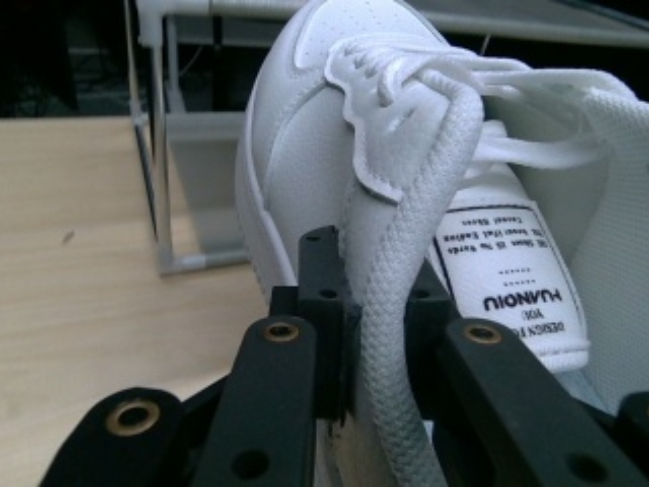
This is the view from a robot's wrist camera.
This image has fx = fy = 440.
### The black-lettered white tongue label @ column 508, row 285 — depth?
approx. 4.5 in

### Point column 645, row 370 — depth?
approx. 3.9 in

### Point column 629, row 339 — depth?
approx. 4.0 in

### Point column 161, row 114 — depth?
approx. 10.1 in

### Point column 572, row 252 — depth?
approx. 5.0 in

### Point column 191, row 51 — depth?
approx. 78.8 in

